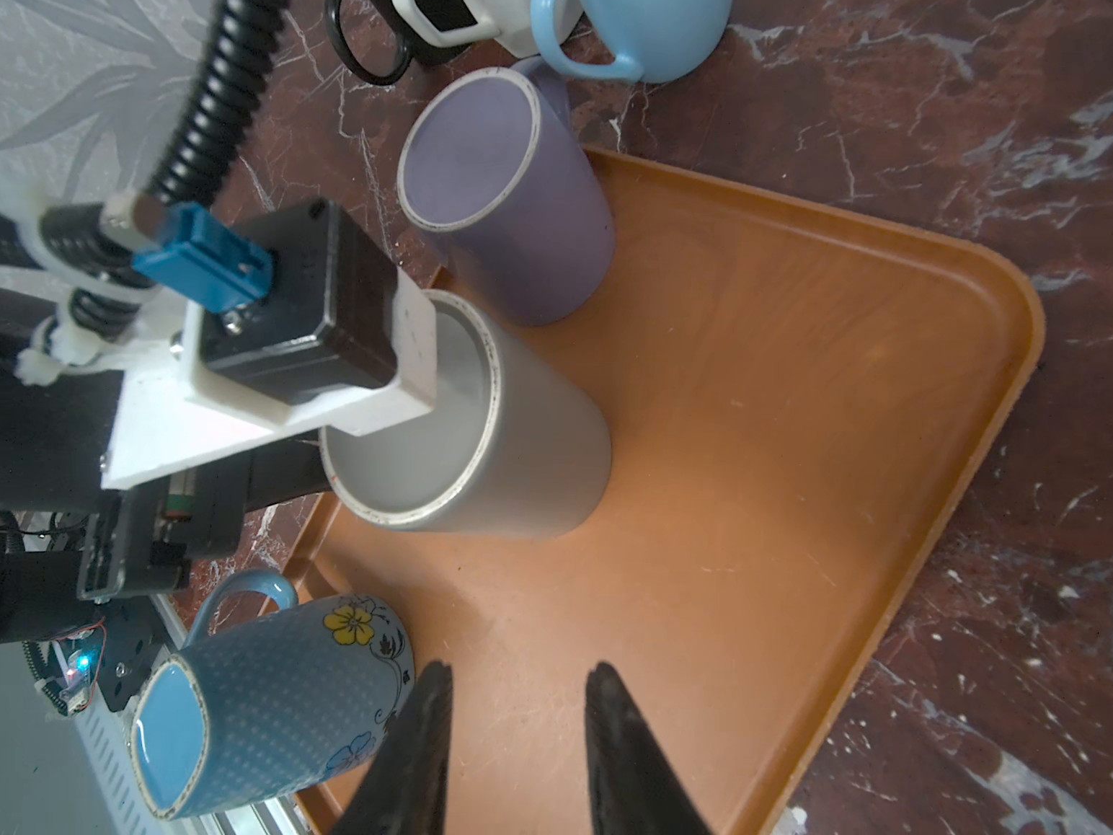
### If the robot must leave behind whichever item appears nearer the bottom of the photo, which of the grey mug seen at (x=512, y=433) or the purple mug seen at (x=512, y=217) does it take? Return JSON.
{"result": "the purple mug"}

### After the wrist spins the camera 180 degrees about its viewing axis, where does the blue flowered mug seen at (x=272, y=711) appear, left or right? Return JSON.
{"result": "right"}

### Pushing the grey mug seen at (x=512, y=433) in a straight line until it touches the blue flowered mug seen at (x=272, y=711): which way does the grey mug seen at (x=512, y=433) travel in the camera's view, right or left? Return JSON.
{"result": "left"}

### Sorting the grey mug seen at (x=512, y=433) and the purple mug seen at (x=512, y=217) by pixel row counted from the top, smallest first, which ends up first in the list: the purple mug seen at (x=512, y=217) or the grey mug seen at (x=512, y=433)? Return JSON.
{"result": "the purple mug"}

